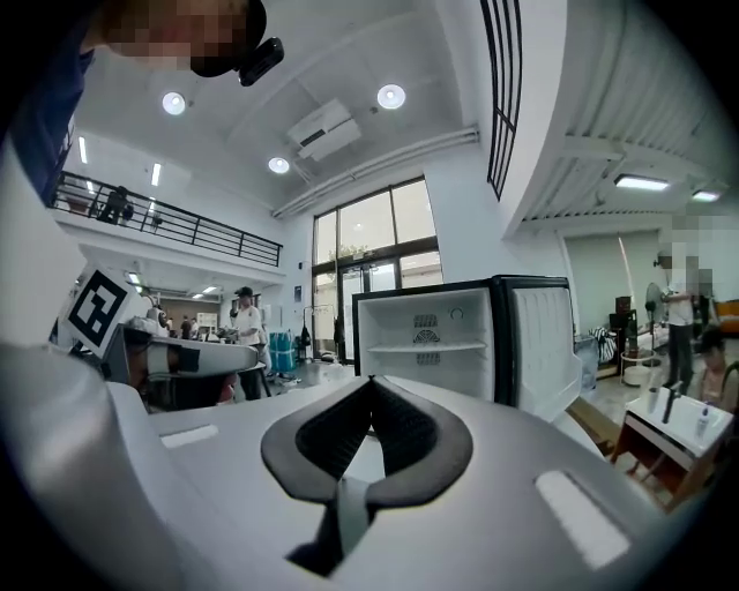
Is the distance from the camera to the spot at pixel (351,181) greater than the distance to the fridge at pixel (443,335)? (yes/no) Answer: Yes.
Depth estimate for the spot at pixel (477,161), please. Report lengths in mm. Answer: 2807
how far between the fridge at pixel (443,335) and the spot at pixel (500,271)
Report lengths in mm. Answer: 2723
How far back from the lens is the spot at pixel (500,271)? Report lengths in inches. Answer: 99.3
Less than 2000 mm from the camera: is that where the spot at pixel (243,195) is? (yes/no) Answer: No.
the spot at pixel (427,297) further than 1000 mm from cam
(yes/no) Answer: No.
